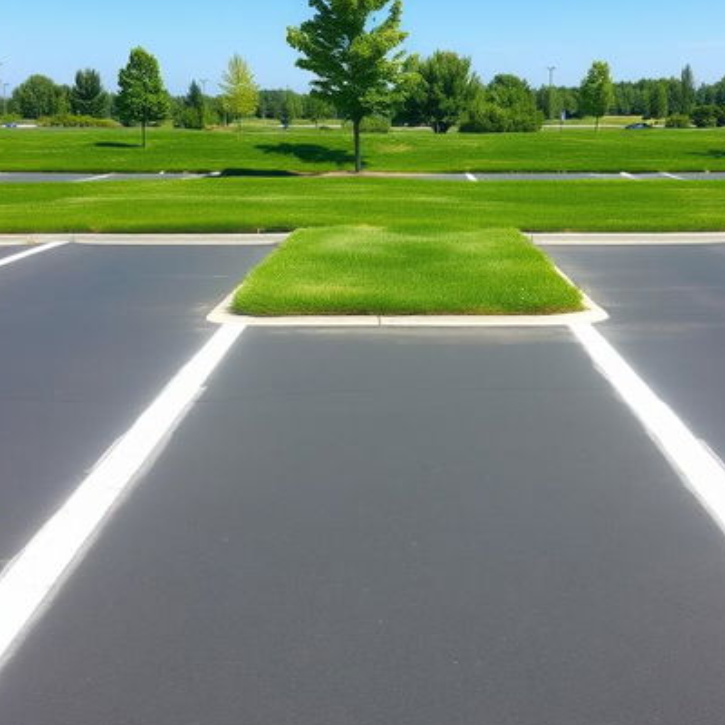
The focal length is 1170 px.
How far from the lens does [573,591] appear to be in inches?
159

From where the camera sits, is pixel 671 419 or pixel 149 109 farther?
pixel 149 109

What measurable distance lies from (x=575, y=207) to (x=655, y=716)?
57.6 feet

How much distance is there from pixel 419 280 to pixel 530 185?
601 inches

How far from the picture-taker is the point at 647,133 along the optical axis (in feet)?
201

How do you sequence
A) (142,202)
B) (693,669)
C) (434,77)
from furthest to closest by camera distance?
(434,77) > (142,202) > (693,669)

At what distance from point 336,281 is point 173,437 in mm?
4940

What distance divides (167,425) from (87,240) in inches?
379

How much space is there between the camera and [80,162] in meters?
41.5

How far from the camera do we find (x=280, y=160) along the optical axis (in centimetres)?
4216

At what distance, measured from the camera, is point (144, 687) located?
135 inches

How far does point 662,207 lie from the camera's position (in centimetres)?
1947

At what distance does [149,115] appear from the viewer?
55824 mm

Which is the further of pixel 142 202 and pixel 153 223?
pixel 142 202

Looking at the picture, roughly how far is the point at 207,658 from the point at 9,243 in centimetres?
1274

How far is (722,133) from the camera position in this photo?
201 feet

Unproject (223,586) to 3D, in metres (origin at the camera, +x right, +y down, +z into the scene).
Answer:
(-0.49, 0.79, 4.15)

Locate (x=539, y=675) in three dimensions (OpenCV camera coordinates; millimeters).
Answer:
(525, 928, 3449)

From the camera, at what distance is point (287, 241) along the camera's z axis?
1404cm

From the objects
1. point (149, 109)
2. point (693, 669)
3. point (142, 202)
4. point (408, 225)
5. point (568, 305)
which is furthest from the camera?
point (149, 109)

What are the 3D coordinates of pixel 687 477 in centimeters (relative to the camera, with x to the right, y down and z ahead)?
(150, 53, 534)

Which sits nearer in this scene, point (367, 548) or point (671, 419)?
point (367, 548)

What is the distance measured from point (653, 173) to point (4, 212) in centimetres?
2356
